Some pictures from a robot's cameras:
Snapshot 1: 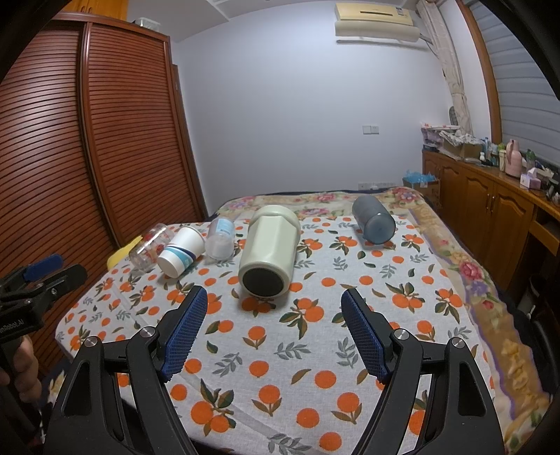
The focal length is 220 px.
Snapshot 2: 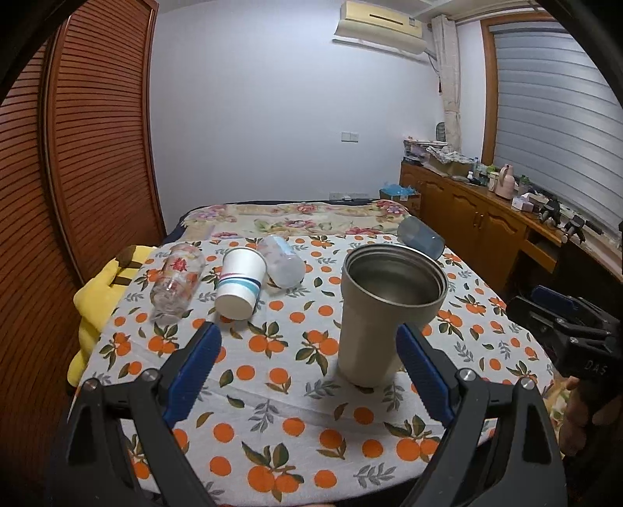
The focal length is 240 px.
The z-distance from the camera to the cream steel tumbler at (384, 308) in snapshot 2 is 15 cm.
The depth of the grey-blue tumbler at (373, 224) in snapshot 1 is 35 cm.
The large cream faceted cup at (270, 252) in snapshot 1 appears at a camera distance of 27 cm.
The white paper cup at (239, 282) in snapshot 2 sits 29 cm from the camera.
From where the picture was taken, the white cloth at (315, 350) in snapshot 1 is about 20 cm away.
